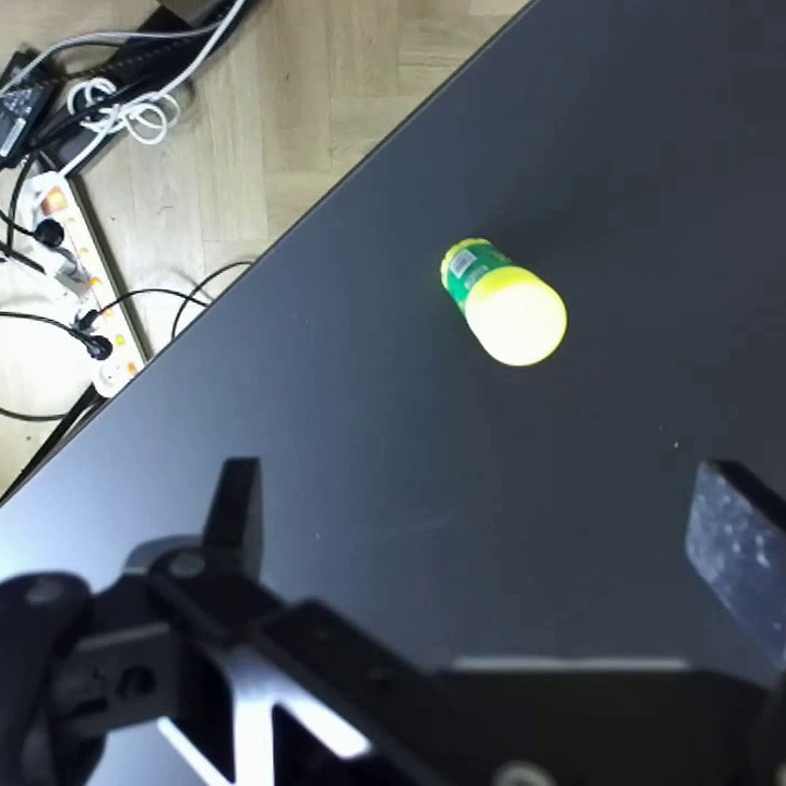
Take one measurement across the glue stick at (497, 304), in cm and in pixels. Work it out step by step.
Physical span ≈ 3.0 cm
Edge pixels: (474, 335), (526, 269)
Apparent span = sqrt((526 - 474)^2 + (335 - 269)^2) = 84 px
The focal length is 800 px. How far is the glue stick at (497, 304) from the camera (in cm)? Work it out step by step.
Distance from the camera = focal length * physical span / apparent span = 800 * 3.0 / 84 = 28.6 cm
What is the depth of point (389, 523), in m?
0.43
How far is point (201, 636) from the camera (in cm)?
10.2
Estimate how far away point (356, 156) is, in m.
1.09
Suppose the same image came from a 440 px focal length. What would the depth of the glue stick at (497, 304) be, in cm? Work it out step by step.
Distance from the camera = focal length * physical span / apparent span = 440 * 3.0 / 84 = 15.7 cm
